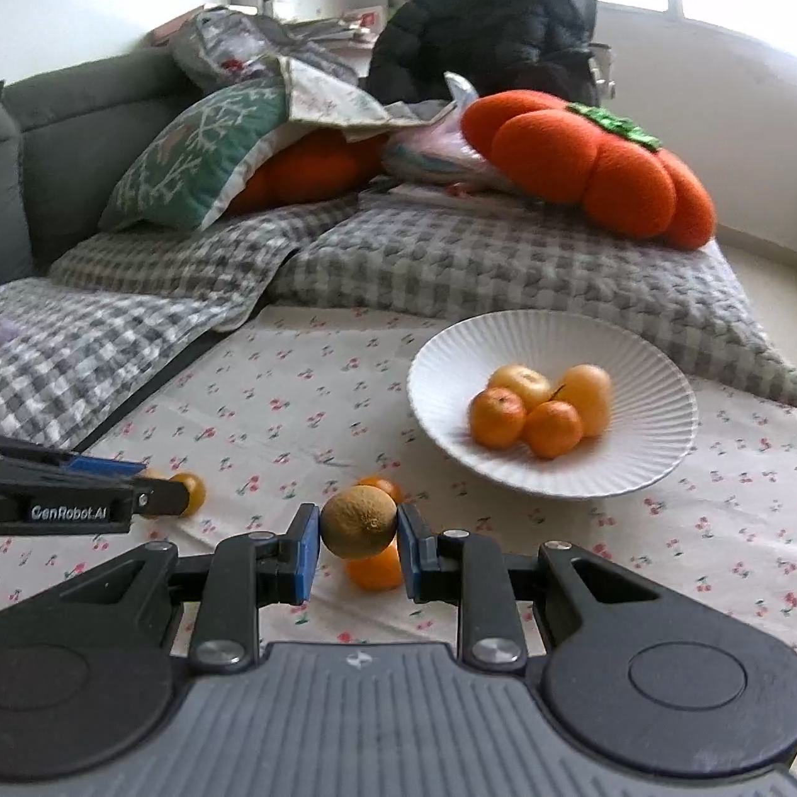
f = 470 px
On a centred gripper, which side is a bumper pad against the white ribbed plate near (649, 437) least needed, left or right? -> Left
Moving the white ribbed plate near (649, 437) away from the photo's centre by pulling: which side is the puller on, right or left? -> Right
